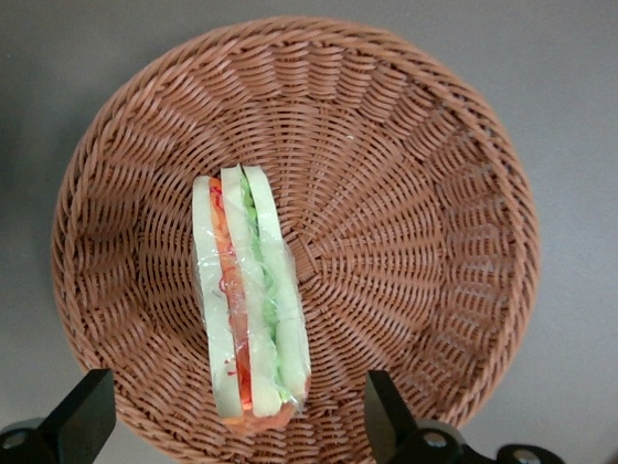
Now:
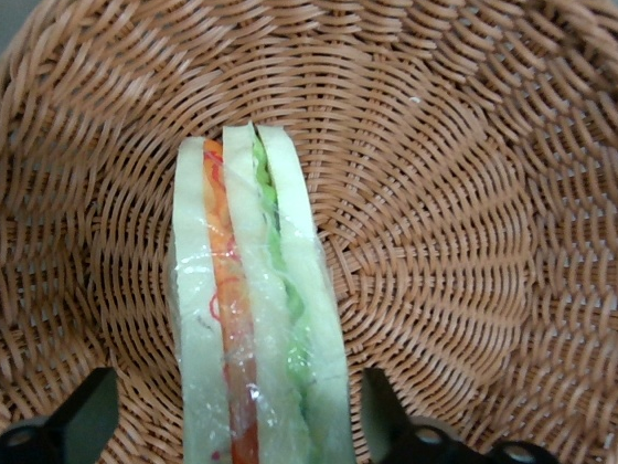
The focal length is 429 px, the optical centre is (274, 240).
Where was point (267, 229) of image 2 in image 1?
[251, 236]
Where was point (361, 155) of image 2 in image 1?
[315, 178]
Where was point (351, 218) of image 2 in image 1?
[312, 221]
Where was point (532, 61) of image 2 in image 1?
[419, 112]
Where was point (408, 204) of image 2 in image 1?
[350, 209]
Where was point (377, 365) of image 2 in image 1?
[339, 320]
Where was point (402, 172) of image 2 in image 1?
[344, 188]
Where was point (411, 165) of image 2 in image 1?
[349, 182]
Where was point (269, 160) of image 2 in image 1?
[252, 190]
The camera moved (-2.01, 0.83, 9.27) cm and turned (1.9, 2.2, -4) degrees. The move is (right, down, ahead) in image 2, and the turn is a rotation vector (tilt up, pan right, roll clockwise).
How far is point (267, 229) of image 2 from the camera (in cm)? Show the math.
Match in image 1: (251, 236)
Lens distortion: small
Without the rotation = (251, 236) rotated by (-1.9, -2.2, 4) degrees = (234, 248)
Disparity in x = 234 - 267 = -33 px
Pixels from centre = 234 - 274 = -40 px
Depth = (focal length * move right - pixels from centre * move ahead) / disparity = (429 * (-2.01) - (-40) * 9.27) / (-33) = (-862.29 - (-370.8)) / (-33) = -491.49 / (-33) = 14.9 cm
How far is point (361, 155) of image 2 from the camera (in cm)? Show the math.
Match in image 1: (315, 178)
Lens distortion: small
Without the rotation = (315, 178) rotated by (-1.9, -2.2, 4) degrees = (302, 195)
Disparity in x = 302 - 361 = -59 px
Pixels from centre = 302 - 274 = 28 px
Depth = (focal length * move right - pixels from centre * move ahead) / disparity = (429 * (-2.01) - 28 * 9.27) / (-59) = (-862.29 - 259.56) / (-59) = -1121.85 / (-59) = 19.0 cm
